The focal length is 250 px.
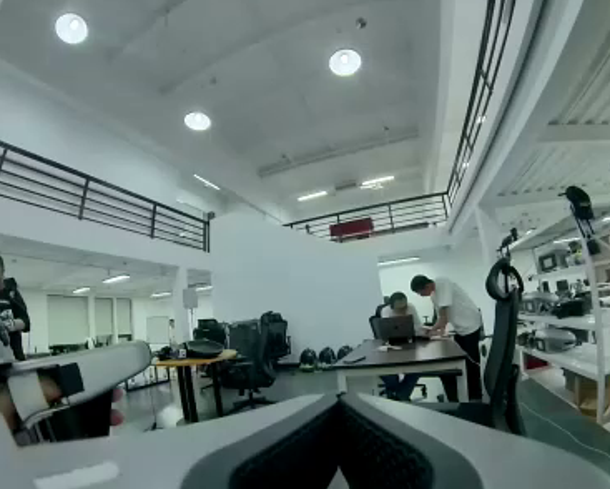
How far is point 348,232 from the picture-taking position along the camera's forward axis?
6.057 metres

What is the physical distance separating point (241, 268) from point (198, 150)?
10.890 feet

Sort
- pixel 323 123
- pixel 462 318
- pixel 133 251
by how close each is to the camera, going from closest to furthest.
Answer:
pixel 462 318 < pixel 133 251 < pixel 323 123

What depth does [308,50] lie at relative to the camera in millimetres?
4153

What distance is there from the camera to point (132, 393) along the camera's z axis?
321.6 cm

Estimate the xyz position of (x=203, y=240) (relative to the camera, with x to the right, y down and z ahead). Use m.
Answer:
(-2.368, -0.125, 5.820)

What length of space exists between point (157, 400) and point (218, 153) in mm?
5912

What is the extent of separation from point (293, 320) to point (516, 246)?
373.6 centimetres

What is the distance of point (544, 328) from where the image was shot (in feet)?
5.500

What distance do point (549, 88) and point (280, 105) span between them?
17.020ft

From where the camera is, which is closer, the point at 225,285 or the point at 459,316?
the point at 459,316

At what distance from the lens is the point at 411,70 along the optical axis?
14.230 feet

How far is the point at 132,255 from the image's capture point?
4.016 metres

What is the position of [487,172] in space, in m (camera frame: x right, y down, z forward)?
(2.064, -0.900, 2.427)

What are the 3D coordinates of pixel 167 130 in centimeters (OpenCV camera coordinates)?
(-315.3, -260.7, 533.9)

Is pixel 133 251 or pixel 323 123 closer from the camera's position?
pixel 133 251

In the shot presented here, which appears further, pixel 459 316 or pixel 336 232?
pixel 336 232

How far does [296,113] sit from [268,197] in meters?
3.530

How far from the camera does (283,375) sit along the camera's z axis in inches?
156.18

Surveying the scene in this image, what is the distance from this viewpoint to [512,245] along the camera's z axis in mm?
2247

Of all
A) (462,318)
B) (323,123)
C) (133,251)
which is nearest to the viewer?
(462,318)

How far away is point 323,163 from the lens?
739.5 centimetres

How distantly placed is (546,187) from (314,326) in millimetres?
4556
